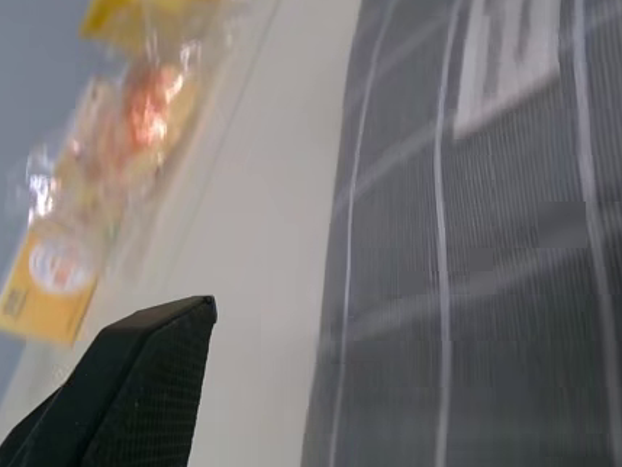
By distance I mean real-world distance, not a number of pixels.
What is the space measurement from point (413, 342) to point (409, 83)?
0.236 feet

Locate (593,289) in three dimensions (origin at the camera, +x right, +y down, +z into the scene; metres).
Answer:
(0.043, 0.008, 0.083)

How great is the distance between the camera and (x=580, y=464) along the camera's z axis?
76mm

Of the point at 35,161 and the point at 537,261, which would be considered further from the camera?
the point at 35,161

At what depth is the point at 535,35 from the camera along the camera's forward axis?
11.7 cm

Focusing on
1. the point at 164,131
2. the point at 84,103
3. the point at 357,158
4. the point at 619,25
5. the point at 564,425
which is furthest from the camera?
the point at 84,103

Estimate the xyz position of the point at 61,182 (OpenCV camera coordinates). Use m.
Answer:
(-0.189, -0.039, 0.450)

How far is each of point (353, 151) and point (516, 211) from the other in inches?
2.71

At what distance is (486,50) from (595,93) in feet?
0.120

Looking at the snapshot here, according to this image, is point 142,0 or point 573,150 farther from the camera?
point 142,0

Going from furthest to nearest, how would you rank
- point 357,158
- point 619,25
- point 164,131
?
point 164,131 → point 357,158 → point 619,25

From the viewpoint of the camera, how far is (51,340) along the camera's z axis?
0.443 meters

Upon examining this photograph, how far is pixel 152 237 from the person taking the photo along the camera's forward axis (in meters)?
0.375

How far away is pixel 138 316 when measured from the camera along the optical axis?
0.088 metres

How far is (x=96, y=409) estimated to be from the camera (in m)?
0.065

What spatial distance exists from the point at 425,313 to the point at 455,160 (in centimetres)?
3.4

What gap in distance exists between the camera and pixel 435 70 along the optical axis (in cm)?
14.3

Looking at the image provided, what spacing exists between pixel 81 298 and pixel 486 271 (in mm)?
408

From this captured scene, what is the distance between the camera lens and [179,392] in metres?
0.084

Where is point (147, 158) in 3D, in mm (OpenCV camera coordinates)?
(-110, -50, 397)

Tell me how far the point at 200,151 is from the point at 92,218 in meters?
0.138

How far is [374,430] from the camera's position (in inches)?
4.56
